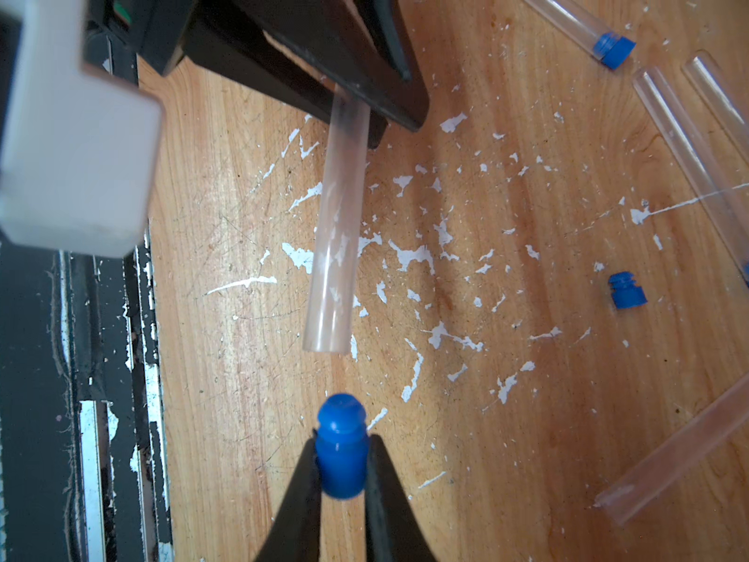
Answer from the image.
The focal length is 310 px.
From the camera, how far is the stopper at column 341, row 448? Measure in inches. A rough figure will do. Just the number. 3
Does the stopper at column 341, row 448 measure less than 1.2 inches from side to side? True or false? true
